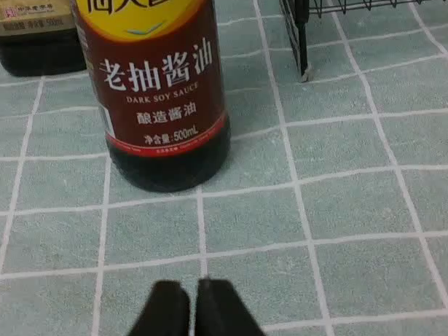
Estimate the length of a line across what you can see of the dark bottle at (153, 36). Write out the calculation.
True span ≈ 5.8 cm
Edges: (82, 46), (215, 29)
Span in the image = √((215 - 82)² + (46 - 29)²) = 134 px
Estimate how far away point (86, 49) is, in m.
0.289
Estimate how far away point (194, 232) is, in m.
0.309
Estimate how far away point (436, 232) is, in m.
0.290
